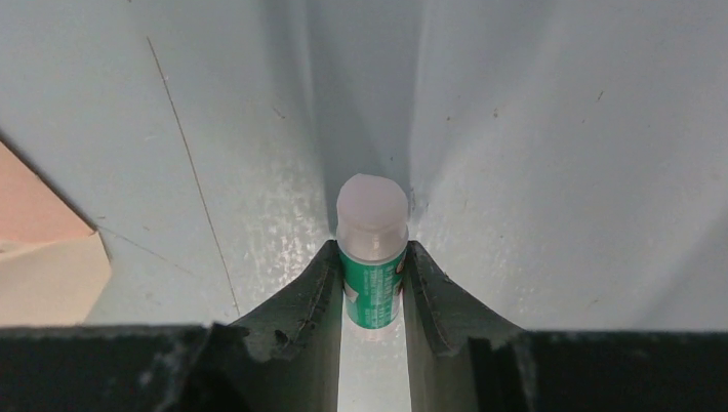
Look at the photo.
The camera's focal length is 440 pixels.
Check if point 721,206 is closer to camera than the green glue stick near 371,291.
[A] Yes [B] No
B
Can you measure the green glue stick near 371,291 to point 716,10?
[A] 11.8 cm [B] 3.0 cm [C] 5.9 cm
A
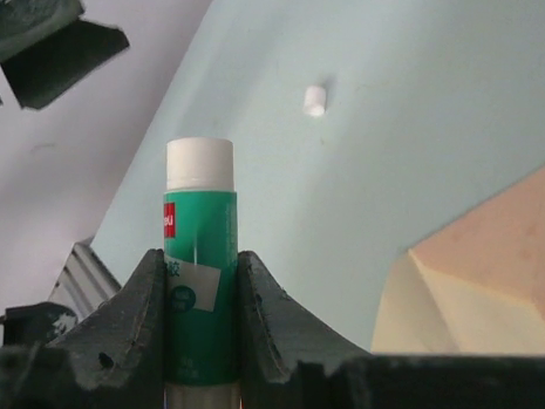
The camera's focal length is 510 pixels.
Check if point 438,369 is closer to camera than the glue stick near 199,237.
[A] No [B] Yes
B
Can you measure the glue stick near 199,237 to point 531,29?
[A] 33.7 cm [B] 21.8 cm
A
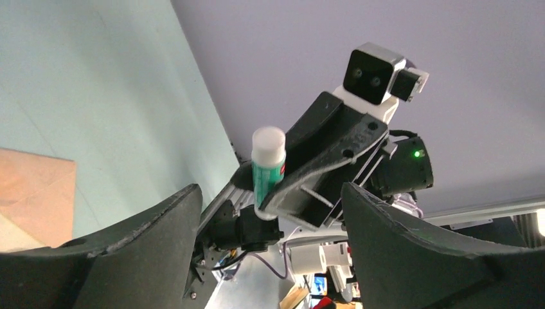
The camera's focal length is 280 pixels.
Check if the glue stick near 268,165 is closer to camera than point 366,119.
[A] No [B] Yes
B
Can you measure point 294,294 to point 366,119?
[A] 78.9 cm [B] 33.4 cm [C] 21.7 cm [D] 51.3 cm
A
